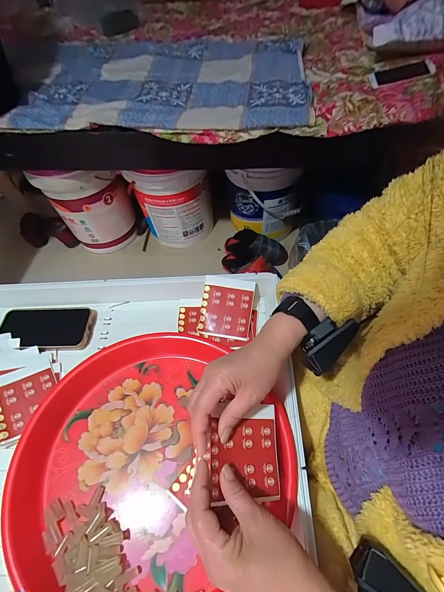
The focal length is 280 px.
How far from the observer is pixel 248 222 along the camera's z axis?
112.9cm

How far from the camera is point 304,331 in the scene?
1.011 ft

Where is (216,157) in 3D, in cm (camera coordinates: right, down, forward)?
(-1.1, -35.5, 79.5)

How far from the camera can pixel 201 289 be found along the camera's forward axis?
1.575 feet

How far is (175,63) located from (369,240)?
0.95 m

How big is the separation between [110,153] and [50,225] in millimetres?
721

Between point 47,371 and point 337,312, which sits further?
point 47,371

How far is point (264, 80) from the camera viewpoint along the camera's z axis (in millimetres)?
810

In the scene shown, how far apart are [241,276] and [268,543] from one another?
348 mm

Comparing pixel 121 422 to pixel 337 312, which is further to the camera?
pixel 121 422

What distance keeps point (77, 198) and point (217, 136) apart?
2.020 ft

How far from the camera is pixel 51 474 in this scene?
1.134 ft

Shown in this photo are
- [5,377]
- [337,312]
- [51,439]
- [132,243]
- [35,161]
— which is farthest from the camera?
[132,243]

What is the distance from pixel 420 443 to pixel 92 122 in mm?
1008

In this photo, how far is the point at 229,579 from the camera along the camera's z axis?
194 mm

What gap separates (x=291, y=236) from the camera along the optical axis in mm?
1205

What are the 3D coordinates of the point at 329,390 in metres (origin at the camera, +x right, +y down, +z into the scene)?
(0.134, 0.119, 0.334)

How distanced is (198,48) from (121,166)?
0.47m

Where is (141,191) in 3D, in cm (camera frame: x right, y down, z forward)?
(-28.2, -35.7, 107.3)

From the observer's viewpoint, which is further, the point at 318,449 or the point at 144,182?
the point at 144,182

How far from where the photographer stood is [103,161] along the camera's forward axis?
909 millimetres

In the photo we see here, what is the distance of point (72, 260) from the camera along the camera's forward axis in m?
1.34

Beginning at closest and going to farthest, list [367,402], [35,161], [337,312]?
[367,402], [337,312], [35,161]
